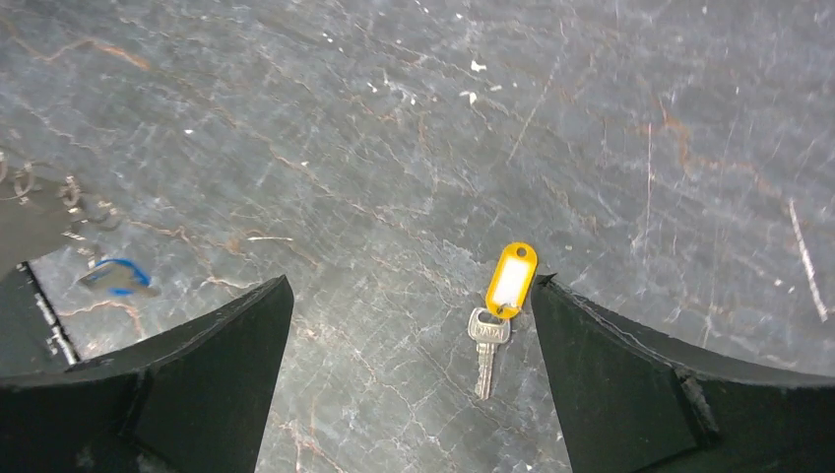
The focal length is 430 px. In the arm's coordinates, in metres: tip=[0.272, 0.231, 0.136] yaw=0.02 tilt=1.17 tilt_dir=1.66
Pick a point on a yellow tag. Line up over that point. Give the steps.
Yellow tag: at (514, 273)
Going straight down, the gripper lands at: (442, 318)
Gap right in the image ≈ 0.045 m
Gap up in the image ≈ 0.026 m
Image right, in the arm's axes = (cos(yaw), sin(yaw)) = (cos(0.02), sin(0.02)) = (1.000, 0.020)
Image up, in the arm's axes = (-sin(yaw), cos(yaw)) = (-0.020, 1.000)
Move = gap right * image right + gap up * image up = 0.045 * (1.000, 0.020) + 0.026 * (-0.020, 1.000) = (0.044, 0.027) m
New position = tip + move = (0.272, 0.231) + (0.044, 0.027) = (0.316, 0.258) m
Distance to move = sqrt(0.044^2 + 0.027^2) = 0.052 m
Lined up before moving (within 0.02 m)? 0.052 >= 0.02, so no
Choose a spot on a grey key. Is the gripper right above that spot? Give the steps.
Grey key: at (491, 334)
Going straight down, the gripper lands at: (442, 318)
Gap right in the image ≈ 0.029 m
Gap up in the image ≈ -0.010 m
Image right, in the arm's axes = (cos(yaw), sin(yaw)) = (cos(0.02), sin(0.02)) = (1.000, 0.020)
Image up, in the arm's axes = (-sin(yaw), cos(yaw)) = (-0.020, 1.000)
Move = gap right * image right + gap up * image up = 0.029 * (1.000, 0.020) + (-0.010) * (-0.020, 1.000) = (0.029, -0.009) m
New position = tip + move = (0.272, 0.231) + (0.029, -0.009) = (0.301, 0.222) m
Distance to move = sqrt(0.029^2 + (-0.009)^2) = 0.030 m
Lined up (within 0.02 m)? 0.030 >= 0.02, so no
